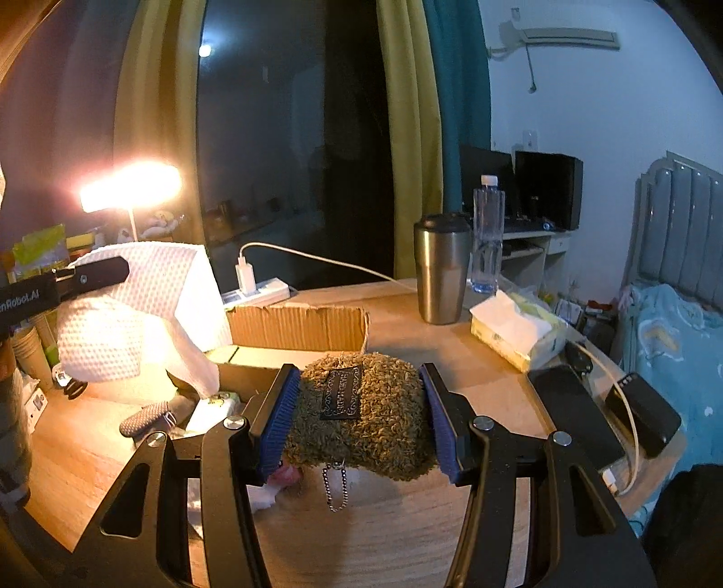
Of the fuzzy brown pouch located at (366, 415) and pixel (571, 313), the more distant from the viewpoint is pixel (571, 313).
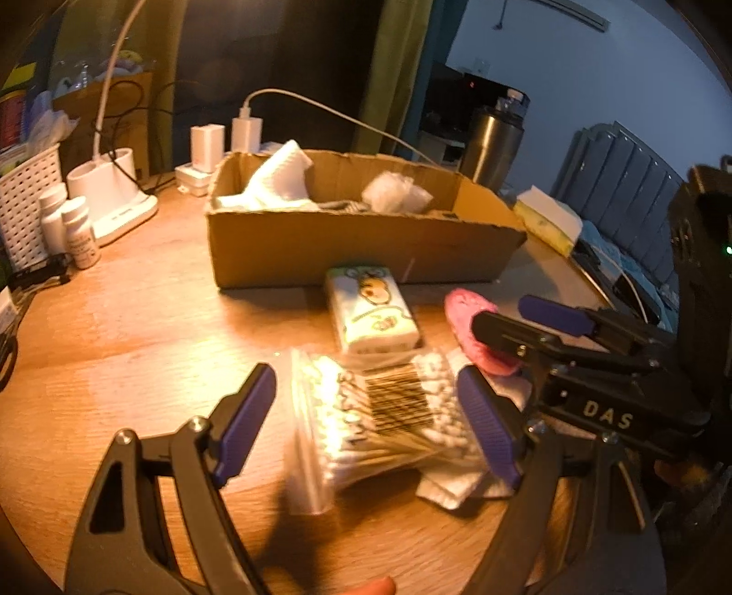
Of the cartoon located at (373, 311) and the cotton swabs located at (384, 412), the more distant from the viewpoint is the cartoon.
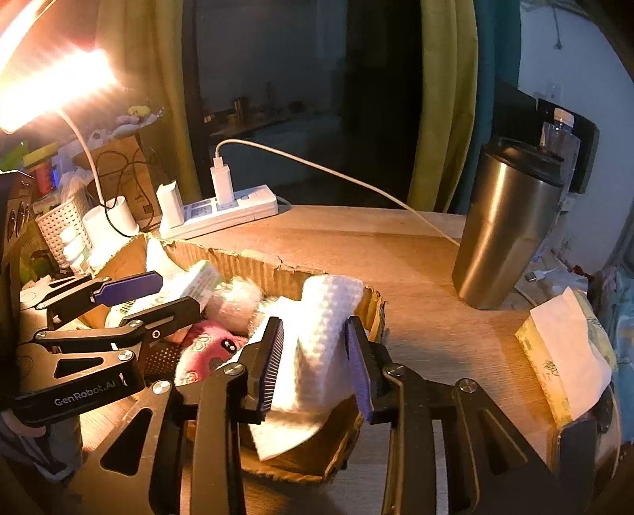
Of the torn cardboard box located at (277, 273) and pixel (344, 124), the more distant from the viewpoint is pixel (344, 124).
